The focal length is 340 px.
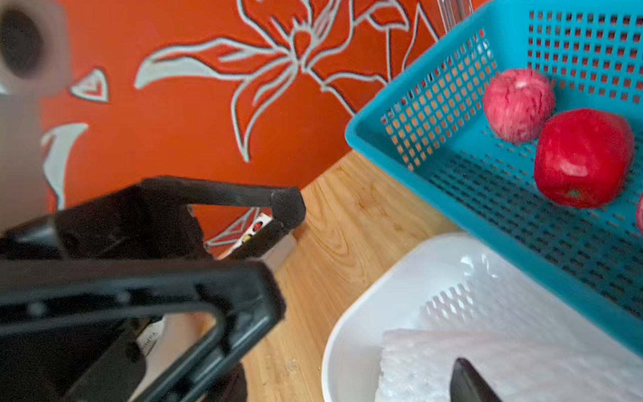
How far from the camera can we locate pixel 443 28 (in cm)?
53.2

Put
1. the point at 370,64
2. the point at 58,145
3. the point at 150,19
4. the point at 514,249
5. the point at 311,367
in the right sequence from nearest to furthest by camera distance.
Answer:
the point at 514,249
the point at 311,367
the point at 150,19
the point at 58,145
the point at 370,64

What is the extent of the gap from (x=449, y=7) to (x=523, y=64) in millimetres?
178

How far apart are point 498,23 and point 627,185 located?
0.226 meters

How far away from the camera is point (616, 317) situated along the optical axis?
0.150m

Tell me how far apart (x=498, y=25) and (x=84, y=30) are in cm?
48.0

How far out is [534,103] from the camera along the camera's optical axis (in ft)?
1.030

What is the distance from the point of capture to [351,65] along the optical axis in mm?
512

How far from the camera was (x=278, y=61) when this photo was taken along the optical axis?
0.477 m

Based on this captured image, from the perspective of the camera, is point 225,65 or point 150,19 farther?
point 225,65

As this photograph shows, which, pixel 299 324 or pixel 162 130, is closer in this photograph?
pixel 299 324

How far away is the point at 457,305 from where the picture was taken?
27.8 cm

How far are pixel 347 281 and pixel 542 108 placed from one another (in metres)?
0.263

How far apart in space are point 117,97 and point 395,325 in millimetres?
409

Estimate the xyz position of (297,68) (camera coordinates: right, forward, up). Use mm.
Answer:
(-33, 489, 181)

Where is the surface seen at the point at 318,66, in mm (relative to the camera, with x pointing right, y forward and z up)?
(-3, 498, 188)

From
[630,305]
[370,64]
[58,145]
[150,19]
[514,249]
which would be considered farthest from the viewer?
[370,64]

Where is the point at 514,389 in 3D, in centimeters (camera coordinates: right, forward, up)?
(10.8, 18.3, -9.7)

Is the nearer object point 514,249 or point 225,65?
point 514,249

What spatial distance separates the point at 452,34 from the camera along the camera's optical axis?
381 mm

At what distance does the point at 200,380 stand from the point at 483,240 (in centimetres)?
18.2

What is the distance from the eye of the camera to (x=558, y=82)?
0.362 metres

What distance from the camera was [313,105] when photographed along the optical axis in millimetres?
522
